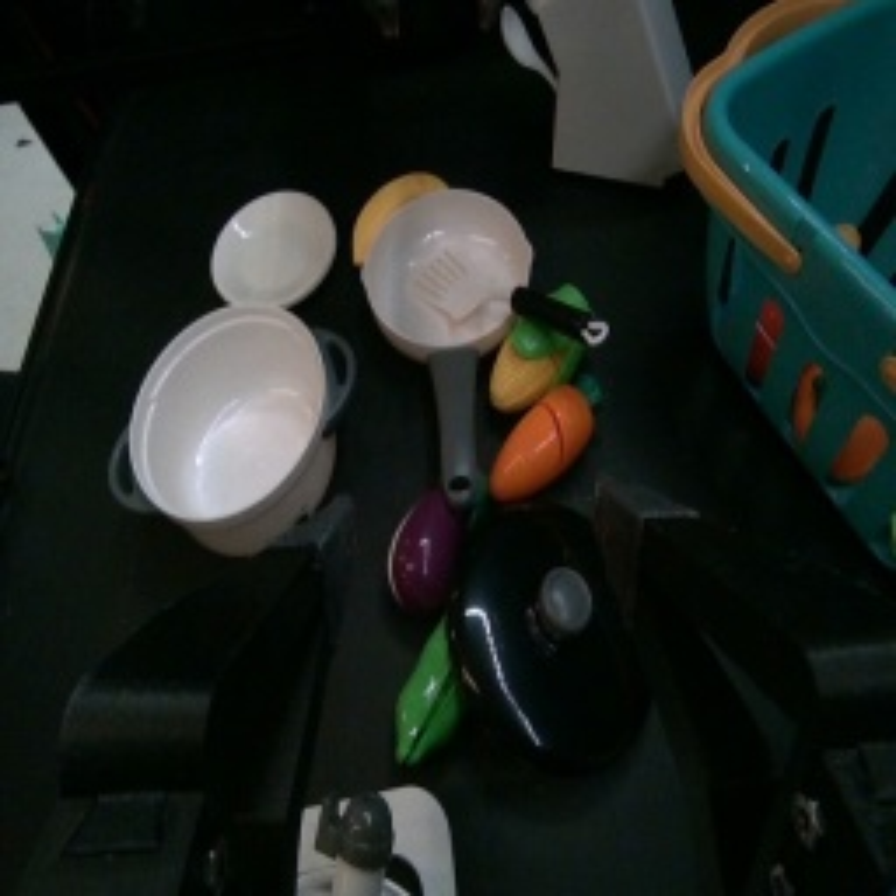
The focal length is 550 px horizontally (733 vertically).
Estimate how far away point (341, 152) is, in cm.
48.6
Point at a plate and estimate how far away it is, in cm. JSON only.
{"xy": [278, 246], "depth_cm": 43.1}
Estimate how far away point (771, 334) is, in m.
0.306
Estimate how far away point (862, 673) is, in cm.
7.1
